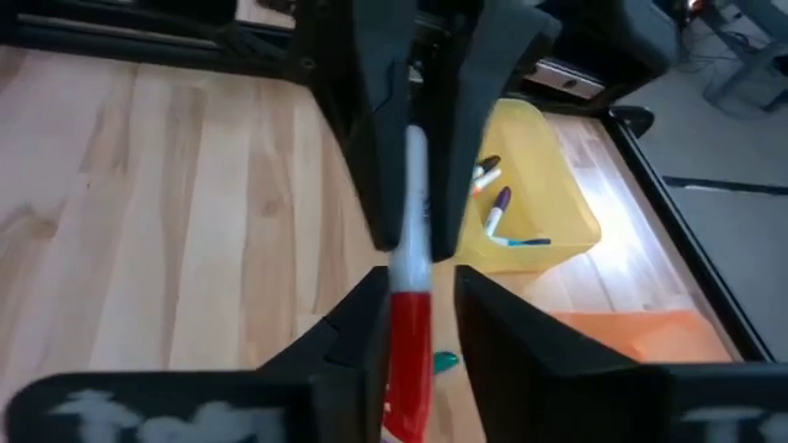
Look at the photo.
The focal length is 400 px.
Is it a move to the right to line the TCP up with the yellow bin near (548, 213)? Answer: yes
Gripper needs to go left or right to reach the purple cap near (505, 196)? Answer: The purple cap near (505, 196)? right.
Tell me the along-axis distance from the gripper's tips to the purple cap near (505, 196). Give it in cm. Answer: That'd be 31.9 cm.
From the fingertips, how far forward (along the gripper axis) is the yellow bin near (548, 213) in cm? Answer: 30.7 cm ahead.
